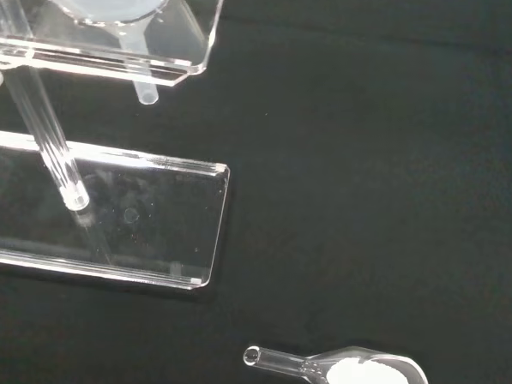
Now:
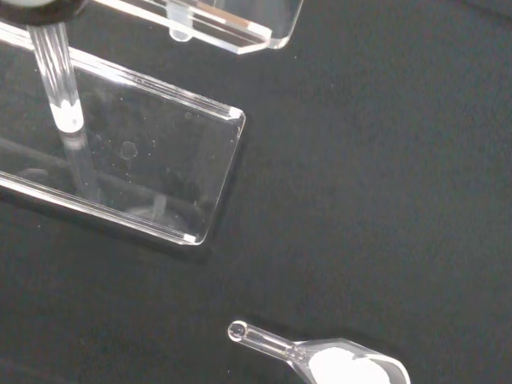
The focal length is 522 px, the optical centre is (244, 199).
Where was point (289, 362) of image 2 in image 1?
[305, 377]
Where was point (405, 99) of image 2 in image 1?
[371, 129]
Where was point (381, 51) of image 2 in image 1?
[341, 93]
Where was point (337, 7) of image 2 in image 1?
[295, 66]
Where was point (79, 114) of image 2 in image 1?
[83, 192]
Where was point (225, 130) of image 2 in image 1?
[213, 184]
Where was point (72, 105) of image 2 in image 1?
[75, 183]
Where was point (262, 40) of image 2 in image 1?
[186, 70]
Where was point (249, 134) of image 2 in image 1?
[237, 185]
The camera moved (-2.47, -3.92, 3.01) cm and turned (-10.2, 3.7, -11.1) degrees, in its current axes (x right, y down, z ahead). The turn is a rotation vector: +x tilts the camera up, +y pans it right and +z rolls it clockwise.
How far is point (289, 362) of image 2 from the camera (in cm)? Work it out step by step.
Match in image 1: (305, 377)
Lens distortion: small
Corrected for the turn = (305, 377) rotated by (10.2, -3.7, 11.1) degrees = (244, 283)
Disparity in y = 283 − 362 = -79 px
Pixels from centre = 283 − 199 = 84 px
Depth = (focal length × move down − pixels from centre × move ahead) ÷ disparity = (522 × (-3.92) − 84 × 3.01) ÷ (-79) = (-2046.24 − 252.84) ÷ (-79) = -2299.08 ÷ (-79) = 29.1 cm
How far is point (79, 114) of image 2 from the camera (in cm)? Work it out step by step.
Match in image 1: (83, 192)
Lens distortion: small
Corrected for the turn = (83, 192) rotated by (10.2, -3.7, 11.1) degrees = (55, 61)
Disparity in y = 61 − 114 = -53 px
Pixels from centre = 61 − 199 = -138 px
Depth = (focal length × move down − pixels from centre × move ahead) ÷ disparity = (522 × (-3.92) − (-138) × 3.01) ÷ (-53) = (-2046.24 − (-415.38)) ÷ (-53) = -1630.86 ÷ (-53) = 30.8 cm
